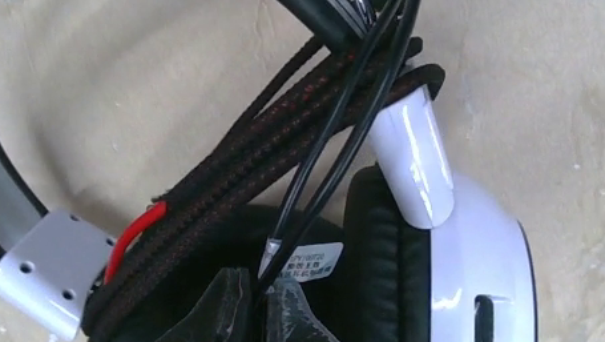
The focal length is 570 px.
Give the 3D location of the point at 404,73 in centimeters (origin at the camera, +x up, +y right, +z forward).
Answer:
(2.4, 2.5, 14.1)

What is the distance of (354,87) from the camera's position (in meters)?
0.133

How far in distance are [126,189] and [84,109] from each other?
1.43 inches

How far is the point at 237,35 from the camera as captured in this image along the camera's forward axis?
236 mm

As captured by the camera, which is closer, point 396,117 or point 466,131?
point 396,117

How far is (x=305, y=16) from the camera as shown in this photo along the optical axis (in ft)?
0.452

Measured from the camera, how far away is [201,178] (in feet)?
0.472

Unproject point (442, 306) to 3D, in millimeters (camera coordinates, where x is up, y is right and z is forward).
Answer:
(-34, 35, 144)

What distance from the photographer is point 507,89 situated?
257mm

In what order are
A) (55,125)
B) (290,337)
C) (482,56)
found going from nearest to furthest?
(290,337)
(55,125)
(482,56)

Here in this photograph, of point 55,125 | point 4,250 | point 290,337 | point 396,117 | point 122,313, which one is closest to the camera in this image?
point 290,337

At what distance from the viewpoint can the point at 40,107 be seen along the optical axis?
22.6 centimetres

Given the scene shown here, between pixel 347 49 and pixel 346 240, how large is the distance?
0.175 ft

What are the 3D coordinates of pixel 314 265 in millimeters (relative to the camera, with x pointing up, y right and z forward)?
(-26, 3, 159)

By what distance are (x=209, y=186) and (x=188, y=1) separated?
117 millimetres

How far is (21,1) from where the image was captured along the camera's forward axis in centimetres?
22.2

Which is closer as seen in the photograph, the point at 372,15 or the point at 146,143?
the point at 372,15

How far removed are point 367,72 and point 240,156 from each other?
3.6 centimetres

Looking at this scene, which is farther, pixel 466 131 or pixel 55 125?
pixel 466 131

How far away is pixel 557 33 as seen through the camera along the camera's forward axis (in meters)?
0.258

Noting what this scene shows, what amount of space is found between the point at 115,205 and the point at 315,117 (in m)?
0.131

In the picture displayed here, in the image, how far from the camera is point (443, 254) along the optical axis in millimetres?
147

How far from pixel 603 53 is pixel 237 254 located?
19.9 centimetres
